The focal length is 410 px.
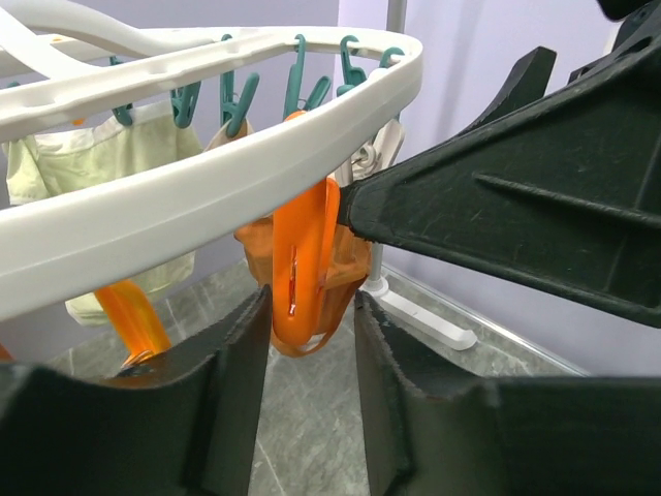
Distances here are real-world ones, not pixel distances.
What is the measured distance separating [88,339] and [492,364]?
596 mm

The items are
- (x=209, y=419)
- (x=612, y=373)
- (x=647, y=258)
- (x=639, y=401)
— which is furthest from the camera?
(x=612, y=373)

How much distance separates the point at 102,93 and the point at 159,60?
1.61 inches

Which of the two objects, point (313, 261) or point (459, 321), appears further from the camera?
point (459, 321)

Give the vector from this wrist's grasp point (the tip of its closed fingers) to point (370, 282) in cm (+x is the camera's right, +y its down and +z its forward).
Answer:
(7.5, 3.6, 52.8)

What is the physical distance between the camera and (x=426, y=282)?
31.10 inches

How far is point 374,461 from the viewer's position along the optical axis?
0.078 m

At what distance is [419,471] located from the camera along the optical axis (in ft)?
0.177

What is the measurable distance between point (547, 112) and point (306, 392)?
499mm

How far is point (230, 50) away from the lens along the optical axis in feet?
0.802

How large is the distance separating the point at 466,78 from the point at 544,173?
1.812 feet

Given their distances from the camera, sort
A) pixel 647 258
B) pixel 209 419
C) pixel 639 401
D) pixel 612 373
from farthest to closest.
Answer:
pixel 612 373 > pixel 647 258 > pixel 209 419 > pixel 639 401

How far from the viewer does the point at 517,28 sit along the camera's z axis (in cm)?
51.6

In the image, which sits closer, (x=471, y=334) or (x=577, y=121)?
(x=577, y=121)

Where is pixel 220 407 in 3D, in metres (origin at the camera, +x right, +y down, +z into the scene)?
(-0.021, 0.031, 0.078)

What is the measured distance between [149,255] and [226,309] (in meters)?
0.596

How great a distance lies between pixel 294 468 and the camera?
455 millimetres

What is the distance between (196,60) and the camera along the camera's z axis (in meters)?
0.218

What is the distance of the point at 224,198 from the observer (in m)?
0.087

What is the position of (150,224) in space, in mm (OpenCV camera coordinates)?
(-35, -5, 78)

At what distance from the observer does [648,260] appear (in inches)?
3.94

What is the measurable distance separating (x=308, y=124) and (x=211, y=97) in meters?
0.530

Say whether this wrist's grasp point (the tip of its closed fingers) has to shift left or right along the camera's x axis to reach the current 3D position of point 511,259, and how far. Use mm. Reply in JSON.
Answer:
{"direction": "right", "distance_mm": 54}

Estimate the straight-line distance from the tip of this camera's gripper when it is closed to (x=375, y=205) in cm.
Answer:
5.6

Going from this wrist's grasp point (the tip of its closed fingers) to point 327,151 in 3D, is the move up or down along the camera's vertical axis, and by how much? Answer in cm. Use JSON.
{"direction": "up", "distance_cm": 4.4}

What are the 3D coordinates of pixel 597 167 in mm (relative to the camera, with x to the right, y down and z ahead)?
(69, -21, 103)

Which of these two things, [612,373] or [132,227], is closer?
[132,227]
